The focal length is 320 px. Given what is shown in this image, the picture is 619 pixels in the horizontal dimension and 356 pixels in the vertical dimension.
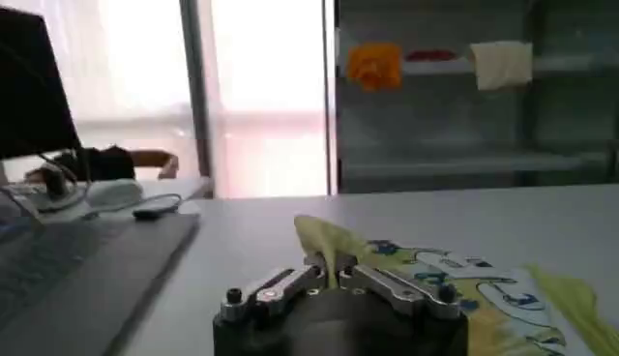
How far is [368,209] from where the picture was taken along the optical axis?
1.823 ft

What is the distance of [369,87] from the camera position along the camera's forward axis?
3.647 ft

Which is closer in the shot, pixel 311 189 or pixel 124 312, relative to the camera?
pixel 124 312

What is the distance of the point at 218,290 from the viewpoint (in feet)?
1.092

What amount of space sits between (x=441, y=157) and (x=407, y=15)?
2.195ft

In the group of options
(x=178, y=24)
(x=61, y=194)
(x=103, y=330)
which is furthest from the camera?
(x=178, y=24)

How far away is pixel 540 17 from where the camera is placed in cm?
137.1

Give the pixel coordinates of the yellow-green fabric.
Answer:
(324, 247)

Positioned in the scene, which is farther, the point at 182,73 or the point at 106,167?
the point at 182,73

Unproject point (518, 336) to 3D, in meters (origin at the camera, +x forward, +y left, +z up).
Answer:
(0.247, -0.162, -0.120)

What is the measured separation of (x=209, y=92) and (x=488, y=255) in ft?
5.345

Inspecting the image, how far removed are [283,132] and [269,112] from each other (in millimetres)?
128

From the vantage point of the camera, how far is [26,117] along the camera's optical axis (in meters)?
0.722

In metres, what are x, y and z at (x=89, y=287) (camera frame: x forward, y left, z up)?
(0.316, 0.221, -0.106)

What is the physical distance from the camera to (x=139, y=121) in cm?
176.7

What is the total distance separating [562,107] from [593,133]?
0.221 m

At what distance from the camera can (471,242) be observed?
41.6 centimetres

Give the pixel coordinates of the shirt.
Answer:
(464, 289)

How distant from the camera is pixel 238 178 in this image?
180.6 cm
